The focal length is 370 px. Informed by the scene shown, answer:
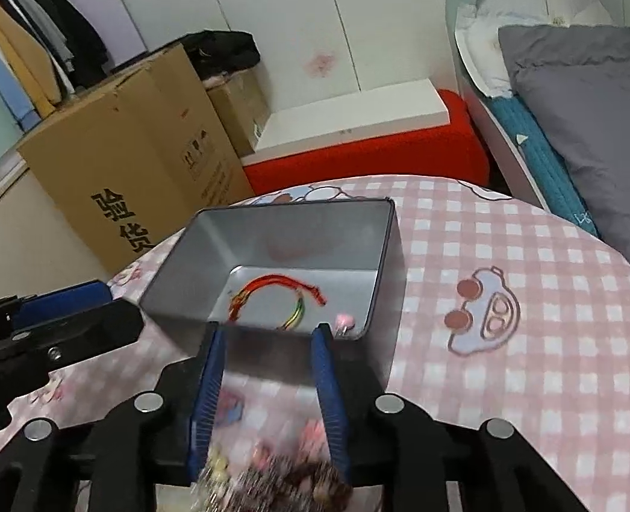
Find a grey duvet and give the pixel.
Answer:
(628, 120)

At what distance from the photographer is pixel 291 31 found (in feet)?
3.730

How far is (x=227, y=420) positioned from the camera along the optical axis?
21.1 cm

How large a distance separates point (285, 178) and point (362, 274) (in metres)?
0.945

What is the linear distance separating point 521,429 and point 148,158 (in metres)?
0.804

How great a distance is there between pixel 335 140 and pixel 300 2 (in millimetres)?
512

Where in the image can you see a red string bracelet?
(273, 280)

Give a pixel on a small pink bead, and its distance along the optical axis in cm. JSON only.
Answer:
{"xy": [343, 319], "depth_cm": 23.8}

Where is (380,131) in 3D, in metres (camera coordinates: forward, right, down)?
(1.071, 0.205, -0.372)

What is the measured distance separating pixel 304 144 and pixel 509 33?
75.1 centimetres

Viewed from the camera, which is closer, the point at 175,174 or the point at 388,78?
the point at 175,174

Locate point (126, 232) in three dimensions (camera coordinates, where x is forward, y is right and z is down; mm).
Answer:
(916, -507, -61)

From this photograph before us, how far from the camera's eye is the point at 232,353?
20.6cm

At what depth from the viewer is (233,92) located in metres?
1.054

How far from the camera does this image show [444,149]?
1035mm

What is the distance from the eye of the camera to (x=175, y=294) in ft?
0.776

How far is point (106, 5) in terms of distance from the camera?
97.8 centimetres

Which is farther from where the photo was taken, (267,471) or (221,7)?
(221,7)

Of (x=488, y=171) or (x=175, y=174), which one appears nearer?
(x=175, y=174)

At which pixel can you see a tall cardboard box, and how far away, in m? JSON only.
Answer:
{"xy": [133, 161], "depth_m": 0.740}

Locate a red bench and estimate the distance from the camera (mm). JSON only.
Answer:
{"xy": [361, 154], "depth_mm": 1079}

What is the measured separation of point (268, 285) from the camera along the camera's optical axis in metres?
0.279

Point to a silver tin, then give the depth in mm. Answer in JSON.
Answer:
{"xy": [193, 259], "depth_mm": 255}
